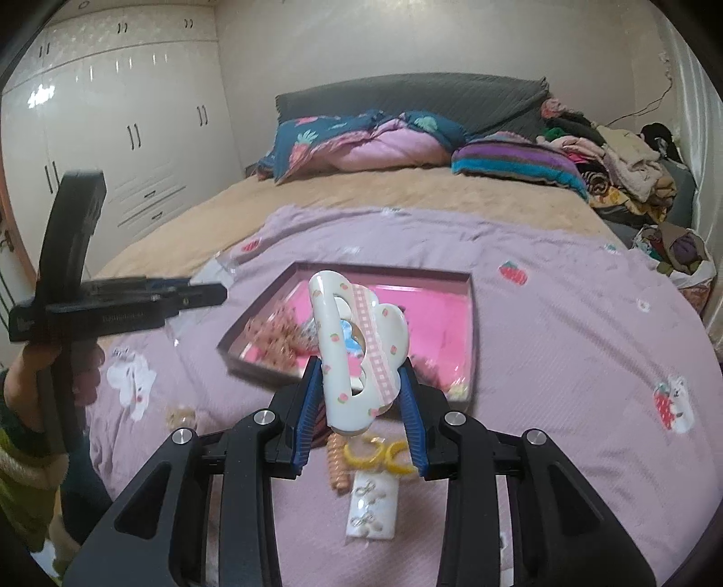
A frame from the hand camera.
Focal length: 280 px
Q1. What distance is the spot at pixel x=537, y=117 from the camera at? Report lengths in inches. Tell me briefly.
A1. About 52.3 inches from the camera.

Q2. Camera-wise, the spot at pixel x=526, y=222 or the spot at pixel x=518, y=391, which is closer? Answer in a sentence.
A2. The spot at pixel x=518, y=391 is closer to the camera.

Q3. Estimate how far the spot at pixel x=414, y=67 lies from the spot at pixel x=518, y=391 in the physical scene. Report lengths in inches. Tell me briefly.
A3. Somewhere around 90.6 inches.

